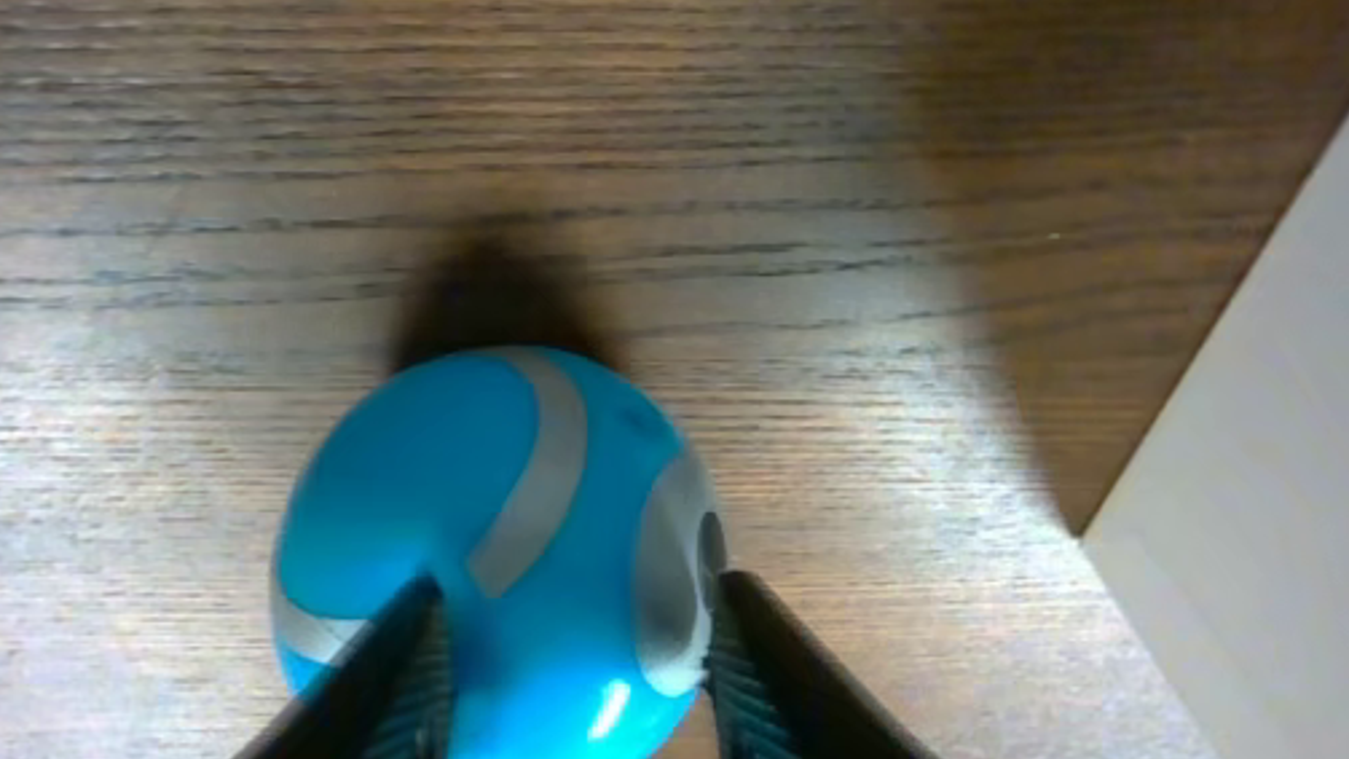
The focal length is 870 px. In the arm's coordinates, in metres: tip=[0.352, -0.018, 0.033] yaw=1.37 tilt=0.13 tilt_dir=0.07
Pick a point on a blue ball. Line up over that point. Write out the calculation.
Blue ball: pixel (508, 478)
Going straight down, the gripper lands at: (582, 618)
Gap right in the picture ≈ -0.009 m
Gap up in the picture ≈ 0.013 m
Picture right, in the arm's axes = (cos(yaw), sin(yaw)) = (cos(1.37), sin(1.37)) = (0.199, 0.980)
Picture up, in the arm's axes = (-sin(yaw), cos(yaw)) = (-0.980, 0.199)
Move = gap right × picture right + gap up × picture up = -0.009 × (0.199, 0.980) + 0.013 × (-0.980, 0.199) = (-0.015, -0.006) m
New position = tip + move = (0.352, -0.018) + (-0.015, -0.006) = (0.337, -0.024) m
Distance to move = √((-0.015)² + (-0.006)²) = 0.016 m
Lined up already (within 0.02 m)? 0.016 < 0.02, so yes
